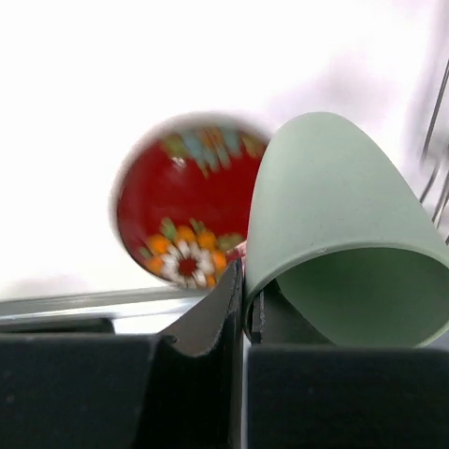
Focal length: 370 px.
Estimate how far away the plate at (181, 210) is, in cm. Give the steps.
Physical span ≈ 14.6 cm
Opposite edges: (166, 280), (201, 126)
Apparent span = √((201 − 166)² + (280 − 126)²) = 158 px
Depth = focal length × physical span ÷ apparent span = 370 × 14.6 ÷ 158 = 34.2 cm
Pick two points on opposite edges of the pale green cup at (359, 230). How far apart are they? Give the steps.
Physical span ≈ 6.9 cm
Opposite edges: (249, 224), (440, 235)
Apparent span = √((440 − 249)² + (235 − 224)²) = 191 px
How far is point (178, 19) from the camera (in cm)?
27.0
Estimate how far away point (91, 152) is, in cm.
30.0
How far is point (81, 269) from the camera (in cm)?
34.3
